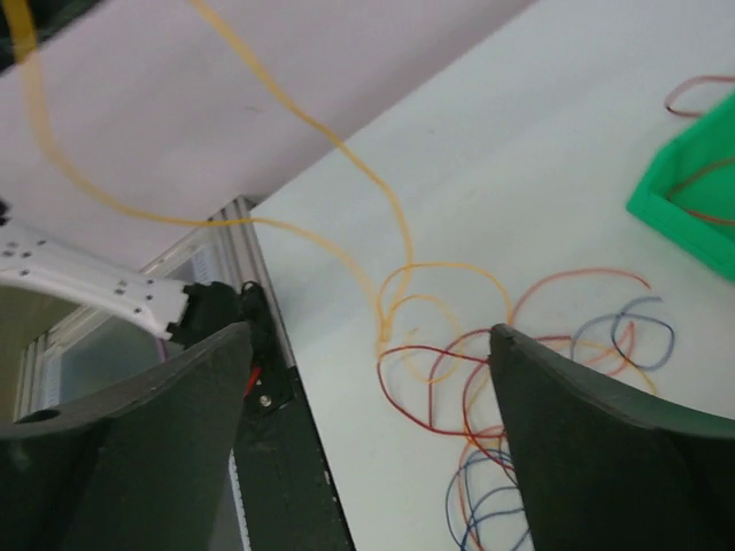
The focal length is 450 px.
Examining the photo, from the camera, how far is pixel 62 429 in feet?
0.200

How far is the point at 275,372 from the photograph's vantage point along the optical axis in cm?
59.6

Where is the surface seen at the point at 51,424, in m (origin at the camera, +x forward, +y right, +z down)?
(0.066, -0.048, 0.022)

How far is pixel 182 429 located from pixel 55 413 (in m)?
0.025

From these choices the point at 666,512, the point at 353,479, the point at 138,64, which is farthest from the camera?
the point at 138,64

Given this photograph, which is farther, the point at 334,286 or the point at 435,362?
the point at 334,286

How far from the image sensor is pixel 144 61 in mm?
603

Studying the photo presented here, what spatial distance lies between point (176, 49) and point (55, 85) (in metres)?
0.163

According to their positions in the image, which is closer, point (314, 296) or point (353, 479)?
point (353, 479)

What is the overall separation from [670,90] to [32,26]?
0.612 metres

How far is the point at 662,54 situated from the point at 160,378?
2.228 ft

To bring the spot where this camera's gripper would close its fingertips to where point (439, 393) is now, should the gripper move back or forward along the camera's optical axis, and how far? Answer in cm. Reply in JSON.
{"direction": "forward", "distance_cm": 34.1}

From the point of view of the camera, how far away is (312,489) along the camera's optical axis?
1.659ft

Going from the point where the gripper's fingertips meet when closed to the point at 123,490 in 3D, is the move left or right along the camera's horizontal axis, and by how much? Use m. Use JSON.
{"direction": "left", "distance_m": 0.040}

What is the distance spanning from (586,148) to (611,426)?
1.800 ft

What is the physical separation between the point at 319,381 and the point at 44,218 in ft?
1.762

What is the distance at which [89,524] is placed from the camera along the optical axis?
68 mm

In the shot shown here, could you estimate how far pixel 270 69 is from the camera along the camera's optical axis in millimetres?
670

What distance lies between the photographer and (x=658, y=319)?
0.424 m

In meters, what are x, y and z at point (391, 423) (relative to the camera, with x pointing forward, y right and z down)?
(0.501, 0.020, 0.162)

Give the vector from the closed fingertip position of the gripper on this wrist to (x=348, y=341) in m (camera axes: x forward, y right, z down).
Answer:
(0.425, -0.030, 0.064)

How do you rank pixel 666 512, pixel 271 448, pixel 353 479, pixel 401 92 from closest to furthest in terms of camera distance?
pixel 666 512, pixel 353 479, pixel 271 448, pixel 401 92

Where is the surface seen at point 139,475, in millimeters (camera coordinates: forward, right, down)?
(78, -41, 35)

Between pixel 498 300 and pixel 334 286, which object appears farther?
pixel 334 286

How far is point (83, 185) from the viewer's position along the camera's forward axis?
70.0cm

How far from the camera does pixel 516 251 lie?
0.522 m

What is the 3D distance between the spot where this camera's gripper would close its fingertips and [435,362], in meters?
0.374
